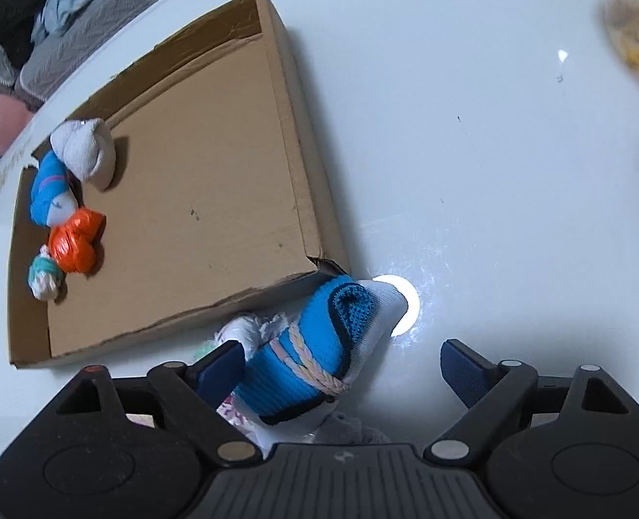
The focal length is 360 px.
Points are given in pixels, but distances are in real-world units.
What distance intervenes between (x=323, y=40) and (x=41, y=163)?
295 mm

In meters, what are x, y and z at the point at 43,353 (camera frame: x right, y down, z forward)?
(-0.259, 0.085, 0.255)

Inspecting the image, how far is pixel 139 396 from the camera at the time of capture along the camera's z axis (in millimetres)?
79

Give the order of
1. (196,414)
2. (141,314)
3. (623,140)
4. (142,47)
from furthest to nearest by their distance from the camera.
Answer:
1. (142,47)
2. (141,314)
3. (623,140)
4. (196,414)

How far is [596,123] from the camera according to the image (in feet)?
0.467

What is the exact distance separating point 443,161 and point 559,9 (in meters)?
0.158

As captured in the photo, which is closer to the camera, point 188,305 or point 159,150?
point 188,305

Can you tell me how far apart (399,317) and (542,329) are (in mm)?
67

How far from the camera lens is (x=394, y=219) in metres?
0.173

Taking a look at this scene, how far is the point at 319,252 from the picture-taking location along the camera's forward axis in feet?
0.460

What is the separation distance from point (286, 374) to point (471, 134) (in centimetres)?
14.6

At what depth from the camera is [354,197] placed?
0.183 m

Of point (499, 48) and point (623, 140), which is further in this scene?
point (499, 48)

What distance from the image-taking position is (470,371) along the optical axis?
10.1 centimetres

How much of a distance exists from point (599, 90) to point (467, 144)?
0.096 metres

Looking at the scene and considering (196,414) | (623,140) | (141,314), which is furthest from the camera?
(141,314)

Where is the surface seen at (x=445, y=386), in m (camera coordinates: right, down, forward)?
(0.056, 0.057, 0.148)

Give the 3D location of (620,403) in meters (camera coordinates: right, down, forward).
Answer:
(0.071, 0.034, 0.058)

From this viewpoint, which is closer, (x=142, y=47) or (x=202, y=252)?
(x=202, y=252)

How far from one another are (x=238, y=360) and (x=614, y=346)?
16.4cm

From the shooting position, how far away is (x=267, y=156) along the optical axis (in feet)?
0.668

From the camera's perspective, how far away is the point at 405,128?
0.595 ft

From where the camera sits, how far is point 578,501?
0.035 metres
